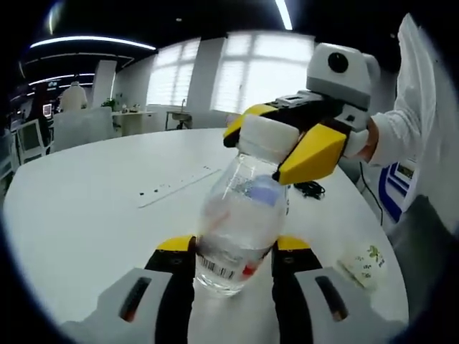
Someone told to hand over the left one of the flat white strip at pixel column 179, row 188 and the white cap at pixel column 265, row 136, as seen in this photo, gives the flat white strip at pixel column 179, row 188. Was that wrong?

no

Which has less clearance from the photo's bottom edge, the bottle at pixel column 240, row 222 or the white cap at pixel column 265, row 136?

the bottle

If some code reports x(the flat white strip at pixel column 179, row 188) > x(the white cap at pixel column 265, row 136) for this photo, which way across the image, right or left, does its x-axis run?

left

Subtracting the camera distance of the flat white strip at pixel column 179, row 188 from that of the white cap at pixel column 265, row 136, is the result positive or negative?

negative

When painting this scene from back to front, would the white cap at pixel column 265, row 136 be painted after the flat white strip at pixel column 179, row 188?

yes

